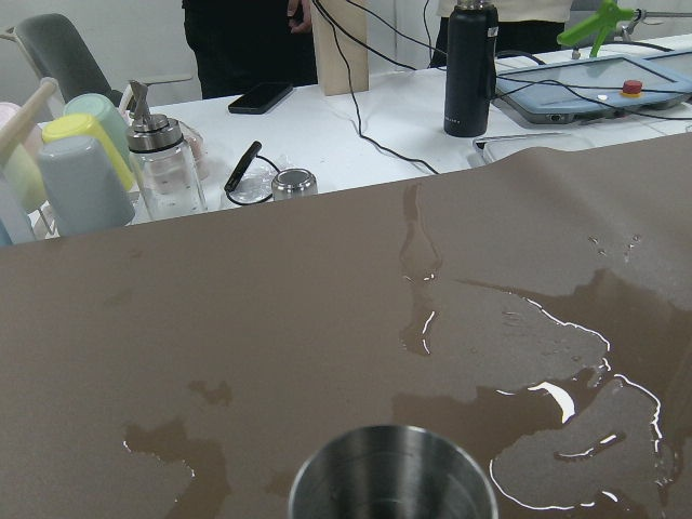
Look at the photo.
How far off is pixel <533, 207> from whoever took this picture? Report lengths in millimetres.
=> 433
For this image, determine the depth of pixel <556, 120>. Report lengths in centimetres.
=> 82.8
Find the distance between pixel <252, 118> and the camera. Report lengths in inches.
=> 37.6
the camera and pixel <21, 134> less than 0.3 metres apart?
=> no
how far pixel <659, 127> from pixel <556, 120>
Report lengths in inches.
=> 6.2
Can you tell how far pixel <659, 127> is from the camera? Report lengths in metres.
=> 0.798
